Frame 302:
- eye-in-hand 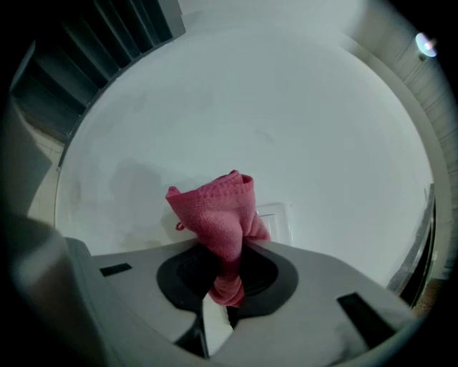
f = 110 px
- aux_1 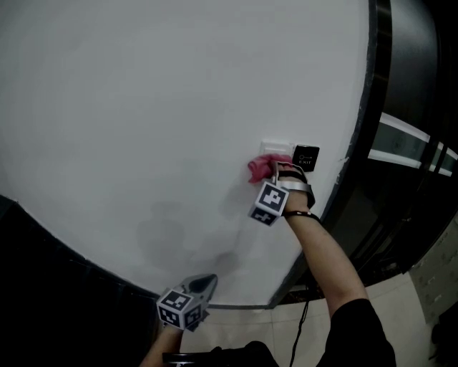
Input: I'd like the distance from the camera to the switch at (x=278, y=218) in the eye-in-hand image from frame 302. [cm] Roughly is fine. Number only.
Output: 11
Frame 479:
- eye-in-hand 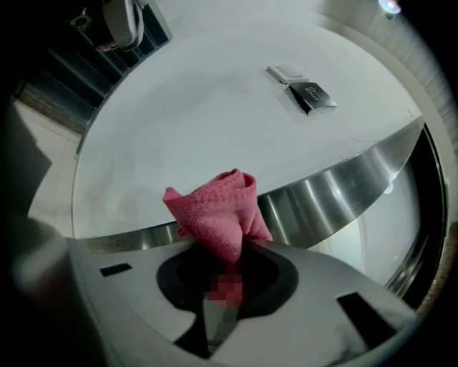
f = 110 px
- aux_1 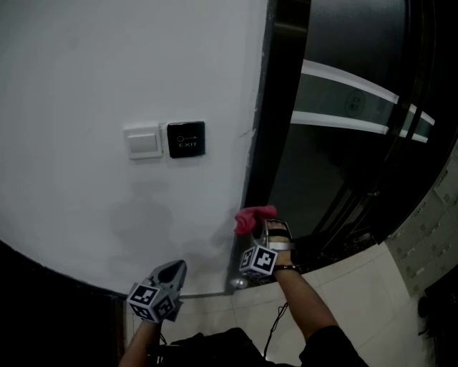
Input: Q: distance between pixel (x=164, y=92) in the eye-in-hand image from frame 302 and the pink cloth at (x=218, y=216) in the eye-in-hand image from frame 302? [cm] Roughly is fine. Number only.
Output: 29
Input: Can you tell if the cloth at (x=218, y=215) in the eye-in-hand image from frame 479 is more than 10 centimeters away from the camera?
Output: No.
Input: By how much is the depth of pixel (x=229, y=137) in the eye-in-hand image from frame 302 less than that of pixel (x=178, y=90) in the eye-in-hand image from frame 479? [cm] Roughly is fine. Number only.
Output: 9
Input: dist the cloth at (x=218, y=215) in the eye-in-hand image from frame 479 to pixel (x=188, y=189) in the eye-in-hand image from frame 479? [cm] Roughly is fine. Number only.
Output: 12
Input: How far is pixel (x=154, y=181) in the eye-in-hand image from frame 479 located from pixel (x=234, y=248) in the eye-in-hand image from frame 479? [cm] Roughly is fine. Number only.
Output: 20
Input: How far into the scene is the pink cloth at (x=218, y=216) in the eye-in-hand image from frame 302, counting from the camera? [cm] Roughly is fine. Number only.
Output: 8
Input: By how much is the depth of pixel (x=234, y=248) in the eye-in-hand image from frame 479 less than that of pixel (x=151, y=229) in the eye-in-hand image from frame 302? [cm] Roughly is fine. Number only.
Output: 5
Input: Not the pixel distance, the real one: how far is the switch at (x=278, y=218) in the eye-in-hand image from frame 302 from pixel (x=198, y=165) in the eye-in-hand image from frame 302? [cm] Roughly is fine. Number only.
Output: 12
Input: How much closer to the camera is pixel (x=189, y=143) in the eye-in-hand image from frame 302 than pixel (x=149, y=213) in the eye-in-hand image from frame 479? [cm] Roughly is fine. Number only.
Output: 3
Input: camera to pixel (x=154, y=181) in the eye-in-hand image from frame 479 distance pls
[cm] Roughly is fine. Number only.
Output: 19
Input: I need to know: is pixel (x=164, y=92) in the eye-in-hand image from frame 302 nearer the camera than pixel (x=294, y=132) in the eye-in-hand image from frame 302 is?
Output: No.
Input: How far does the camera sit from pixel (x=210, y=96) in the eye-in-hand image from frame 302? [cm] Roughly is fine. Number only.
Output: 16
